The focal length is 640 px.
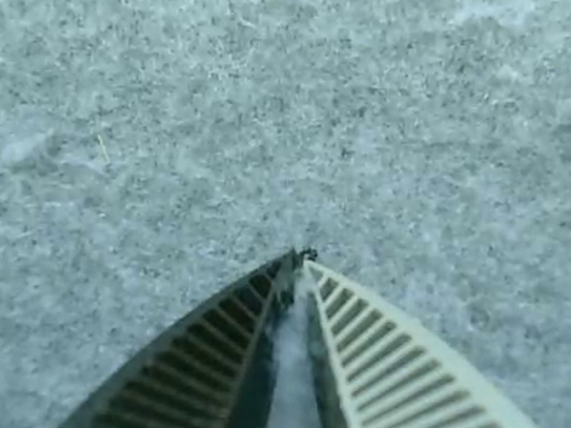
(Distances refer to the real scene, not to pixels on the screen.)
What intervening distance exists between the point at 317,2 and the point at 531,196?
0.061 m

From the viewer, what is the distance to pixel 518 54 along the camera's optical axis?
0.438ft

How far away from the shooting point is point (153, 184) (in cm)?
13.6

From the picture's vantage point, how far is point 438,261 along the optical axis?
132mm

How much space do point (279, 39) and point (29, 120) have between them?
5.5 centimetres

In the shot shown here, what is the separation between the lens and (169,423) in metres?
0.086

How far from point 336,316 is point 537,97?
0.217 ft

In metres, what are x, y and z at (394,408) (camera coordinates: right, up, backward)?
(0.014, -0.026, -0.087)

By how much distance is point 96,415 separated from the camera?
87mm

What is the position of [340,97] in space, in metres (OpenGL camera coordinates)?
(0.012, 0.025, -0.135)

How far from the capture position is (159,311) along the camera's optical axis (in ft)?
0.440

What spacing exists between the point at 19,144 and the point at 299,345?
7.1cm

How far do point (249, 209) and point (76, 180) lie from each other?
0.036 metres

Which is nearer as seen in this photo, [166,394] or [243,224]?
[166,394]

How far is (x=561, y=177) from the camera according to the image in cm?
13.2

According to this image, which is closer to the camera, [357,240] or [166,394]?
[166,394]

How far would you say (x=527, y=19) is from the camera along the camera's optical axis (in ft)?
0.440

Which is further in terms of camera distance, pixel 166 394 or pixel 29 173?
pixel 29 173

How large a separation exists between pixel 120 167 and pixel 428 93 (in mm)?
67

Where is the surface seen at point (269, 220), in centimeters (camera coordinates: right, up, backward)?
(-0.3, -0.1, -13.4)

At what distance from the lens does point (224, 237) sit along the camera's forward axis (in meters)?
0.134
